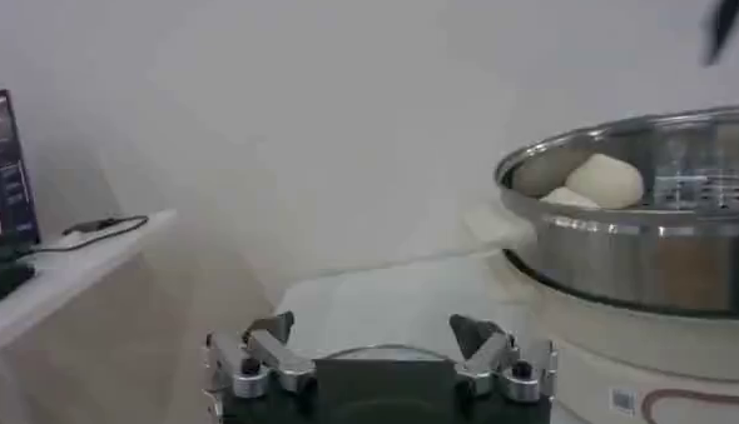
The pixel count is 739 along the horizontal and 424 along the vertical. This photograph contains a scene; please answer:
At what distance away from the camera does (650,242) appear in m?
0.264

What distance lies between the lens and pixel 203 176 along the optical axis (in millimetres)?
790

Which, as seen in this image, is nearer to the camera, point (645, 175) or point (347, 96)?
point (645, 175)

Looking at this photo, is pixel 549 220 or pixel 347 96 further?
pixel 347 96

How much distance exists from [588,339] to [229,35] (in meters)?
0.681

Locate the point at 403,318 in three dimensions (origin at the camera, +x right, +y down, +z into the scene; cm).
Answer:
(5.0, 15.7, 61.0)

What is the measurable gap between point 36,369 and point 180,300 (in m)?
0.520

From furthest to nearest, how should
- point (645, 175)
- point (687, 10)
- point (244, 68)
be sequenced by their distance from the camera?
point (244, 68)
point (687, 10)
point (645, 175)

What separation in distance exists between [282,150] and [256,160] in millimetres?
57

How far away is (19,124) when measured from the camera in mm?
809

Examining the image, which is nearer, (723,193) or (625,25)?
(723,193)

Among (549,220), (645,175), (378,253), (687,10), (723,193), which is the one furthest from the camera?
(378,253)

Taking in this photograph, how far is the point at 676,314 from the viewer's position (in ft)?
0.894

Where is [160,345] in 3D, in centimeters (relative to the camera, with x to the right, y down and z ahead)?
(-49.3, 31.6, 94.7)

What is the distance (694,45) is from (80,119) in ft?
3.419

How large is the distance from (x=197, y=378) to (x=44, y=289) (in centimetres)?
59.1

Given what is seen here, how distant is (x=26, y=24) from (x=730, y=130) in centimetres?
107.6

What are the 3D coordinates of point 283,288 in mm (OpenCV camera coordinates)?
(-178, 158, 845)

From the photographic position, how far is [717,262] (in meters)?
0.251

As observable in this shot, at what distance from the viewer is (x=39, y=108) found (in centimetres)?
79.2

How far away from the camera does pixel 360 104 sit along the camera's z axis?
0.704m

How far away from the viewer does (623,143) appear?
1.572 ft

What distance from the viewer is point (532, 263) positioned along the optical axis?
0.355 metres
